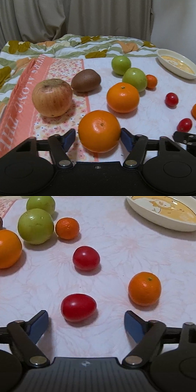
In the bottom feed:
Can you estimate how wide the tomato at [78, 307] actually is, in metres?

0.036 m

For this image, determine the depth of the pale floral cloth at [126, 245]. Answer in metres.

0.239 m

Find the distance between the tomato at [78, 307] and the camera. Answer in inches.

5.9 in

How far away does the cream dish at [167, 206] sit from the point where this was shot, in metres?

0.322 m

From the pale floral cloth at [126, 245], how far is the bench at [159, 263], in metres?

0.056 m

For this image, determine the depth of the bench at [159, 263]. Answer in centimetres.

21.6 cm

